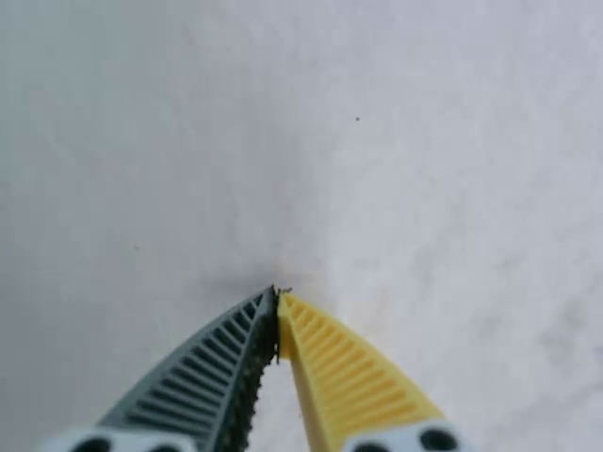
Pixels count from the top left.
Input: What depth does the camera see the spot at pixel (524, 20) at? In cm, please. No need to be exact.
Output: 12 centimetres
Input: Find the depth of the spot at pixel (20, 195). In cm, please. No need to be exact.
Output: 12 centimetres
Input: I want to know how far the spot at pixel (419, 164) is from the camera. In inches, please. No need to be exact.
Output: 5 inches
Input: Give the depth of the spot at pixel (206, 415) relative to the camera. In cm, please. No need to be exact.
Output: 8 centimetres
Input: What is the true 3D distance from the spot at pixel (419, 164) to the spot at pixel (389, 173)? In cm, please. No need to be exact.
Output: 1 centimetre
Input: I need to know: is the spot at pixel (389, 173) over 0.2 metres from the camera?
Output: nope
